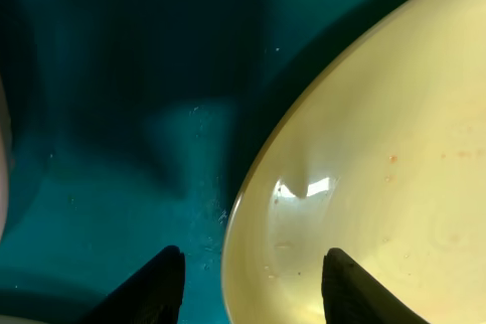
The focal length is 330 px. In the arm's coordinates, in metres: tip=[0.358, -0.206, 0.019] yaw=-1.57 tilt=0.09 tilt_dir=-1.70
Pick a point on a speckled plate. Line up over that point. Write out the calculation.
Speckled plate: at (412, 172)
Where the gripper would land: (246, 216)
Offset right in the image ≈ 0.058 m
Offset up in the image ≈ 0.015 m
Image right, in the arm's axes = (cos(yaw), sin(yaw)) = (cos(-1.57), sin(-1.57)) = (0.001, -1.000)
Image up, in the arm's axes = (-sin(yaw), cos(yaw)) = (1.000, 0.001)
Move = offset right * image right + offset up * image up = 0.058 * (0.001, -1.000) + 0.015 * (1.000, 0.001) = (0.015, -0.058) m
Goal = tip + move = (0.358, -0.206) + (0.015, -0.058) = (0.373, -0.264) m
Length of the move = sqrt(0.015^2 + (-0.058)^2) = 0.060 m
Lined up already (within 0.02 m)? 0.060 >= 0.02, so no
